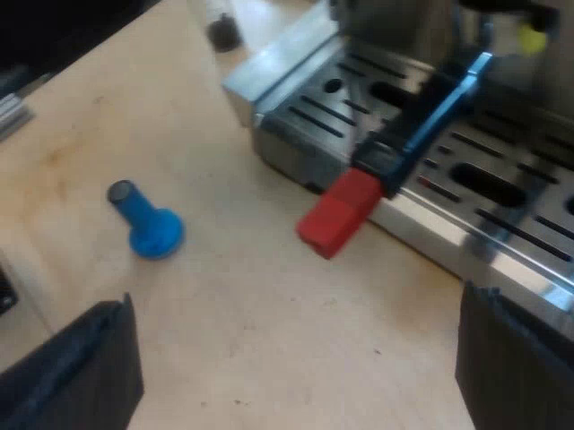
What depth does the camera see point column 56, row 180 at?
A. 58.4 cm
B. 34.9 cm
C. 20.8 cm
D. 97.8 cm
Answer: A
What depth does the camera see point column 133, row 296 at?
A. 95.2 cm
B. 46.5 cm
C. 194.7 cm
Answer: B
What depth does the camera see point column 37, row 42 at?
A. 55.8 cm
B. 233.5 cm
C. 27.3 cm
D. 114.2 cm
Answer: D
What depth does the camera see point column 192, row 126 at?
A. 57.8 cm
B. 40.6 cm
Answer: A
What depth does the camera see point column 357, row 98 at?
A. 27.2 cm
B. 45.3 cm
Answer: B
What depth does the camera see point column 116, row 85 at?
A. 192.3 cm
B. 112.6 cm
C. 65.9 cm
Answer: C
